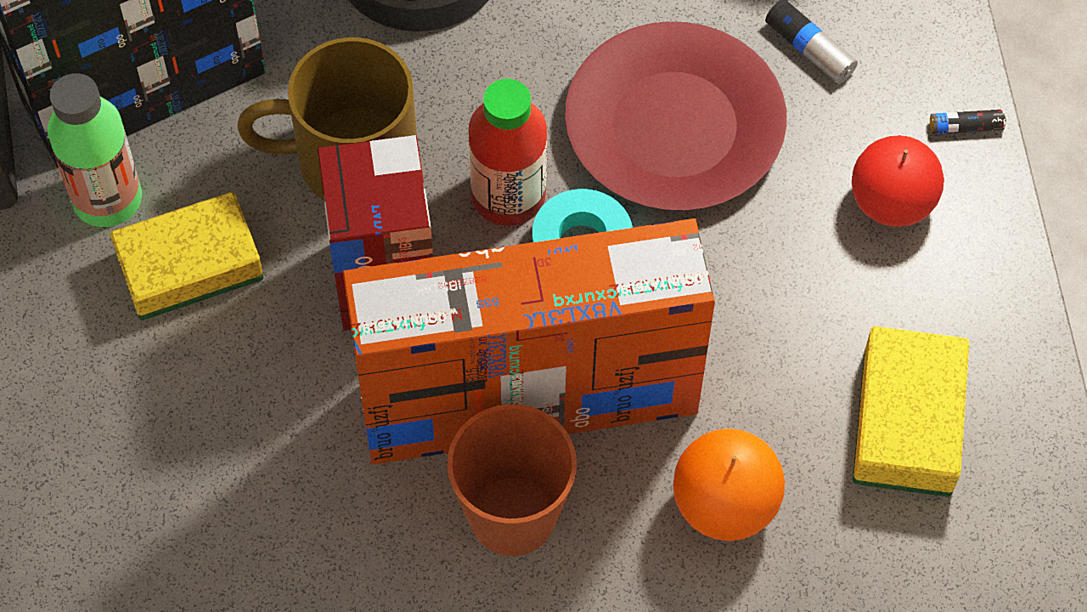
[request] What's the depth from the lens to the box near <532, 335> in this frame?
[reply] Close to 1.36 m.
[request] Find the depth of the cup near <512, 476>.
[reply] Somewhere near 1.47 m.
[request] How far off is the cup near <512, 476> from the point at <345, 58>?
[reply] The distance is about 0.30 m.
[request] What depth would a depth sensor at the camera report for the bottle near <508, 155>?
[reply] Estimated at 1.49 m.
